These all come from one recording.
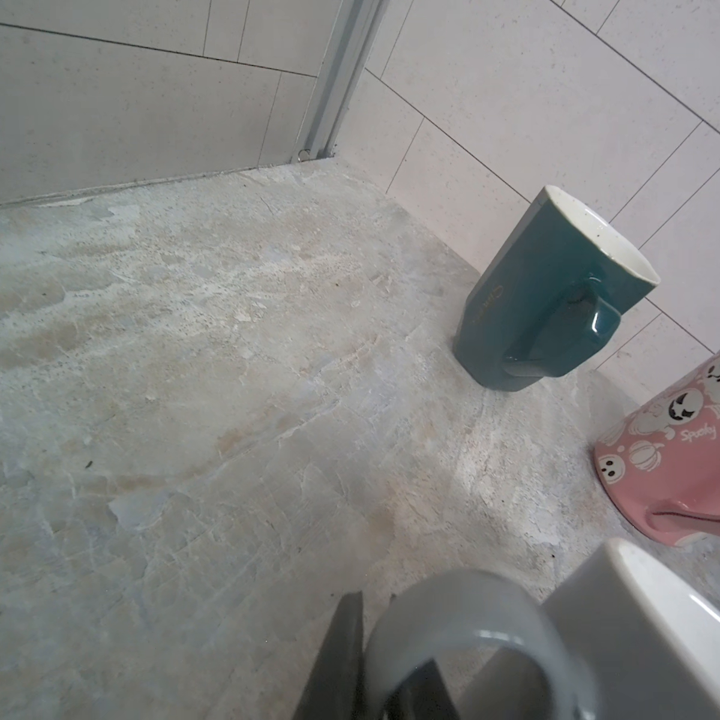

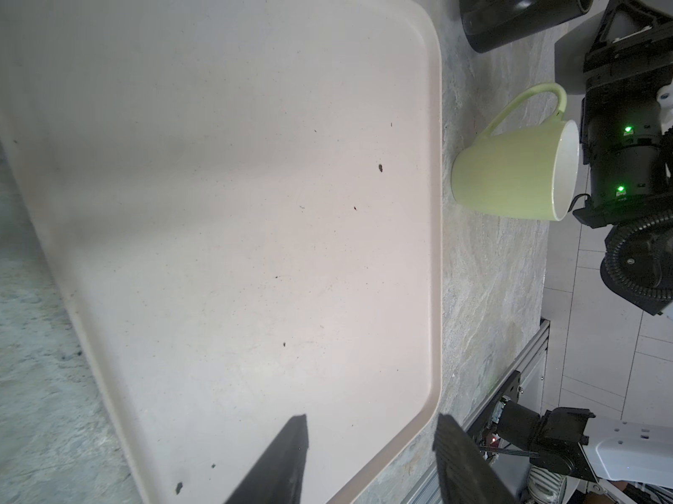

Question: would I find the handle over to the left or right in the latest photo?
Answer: Right.

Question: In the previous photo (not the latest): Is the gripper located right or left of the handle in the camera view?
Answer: Left.

